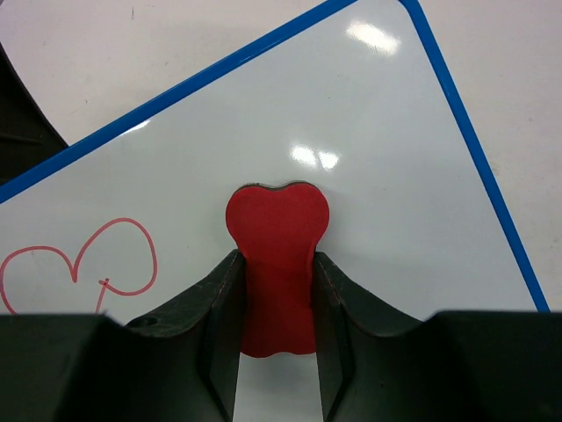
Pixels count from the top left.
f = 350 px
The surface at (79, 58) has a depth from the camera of 36.1 cm.
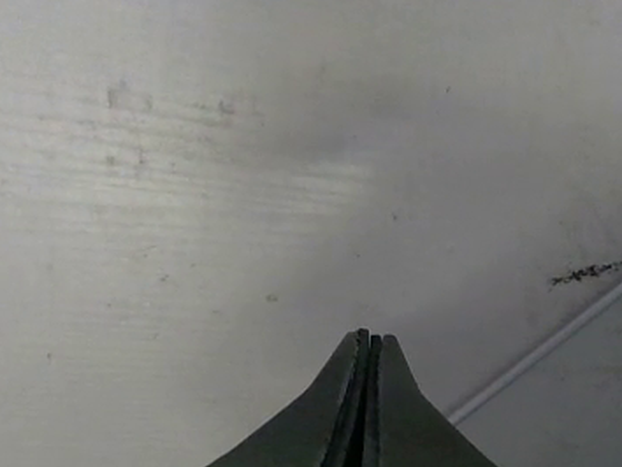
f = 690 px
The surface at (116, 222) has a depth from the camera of 21.8 cm.
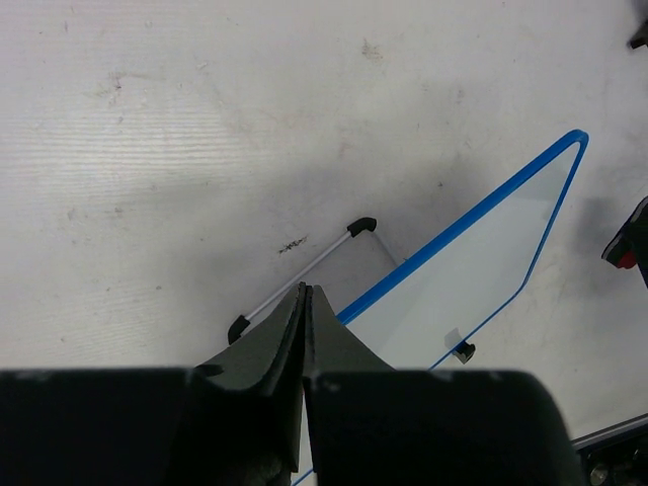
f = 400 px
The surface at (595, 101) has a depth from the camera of 40.8 cm.
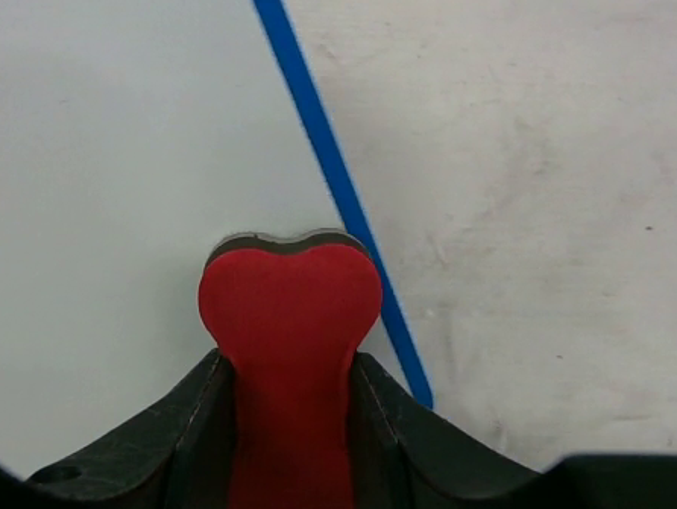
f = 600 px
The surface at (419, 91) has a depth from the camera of 22.8 cm.
